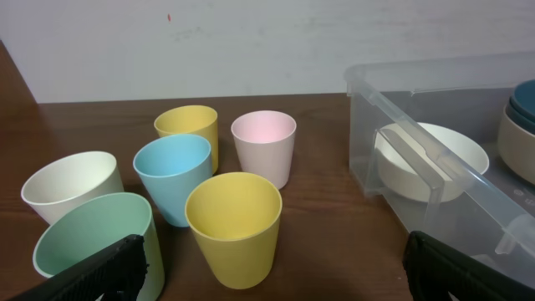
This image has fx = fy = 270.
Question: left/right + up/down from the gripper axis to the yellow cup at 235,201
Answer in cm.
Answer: left: 3.1 centimetres and down: 8.1 centimetres

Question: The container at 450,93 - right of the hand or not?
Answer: yep

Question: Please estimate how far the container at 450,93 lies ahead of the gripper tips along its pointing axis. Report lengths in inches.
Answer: ~10.8 inches

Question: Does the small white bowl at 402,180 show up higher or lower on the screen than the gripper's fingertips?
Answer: higher

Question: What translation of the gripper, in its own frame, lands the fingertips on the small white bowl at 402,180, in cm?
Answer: right: 13.0 centimetres, down: 6.9 centimetres and forward: 15.4 centimetres

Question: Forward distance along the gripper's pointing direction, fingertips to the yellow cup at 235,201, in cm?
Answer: ~13.5 centimetres

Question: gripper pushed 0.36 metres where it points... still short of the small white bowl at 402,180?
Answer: nope

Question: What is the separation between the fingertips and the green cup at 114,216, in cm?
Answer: ~19.3 centimetres

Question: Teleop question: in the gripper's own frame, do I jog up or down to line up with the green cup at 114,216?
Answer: down

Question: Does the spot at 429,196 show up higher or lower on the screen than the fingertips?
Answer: higher

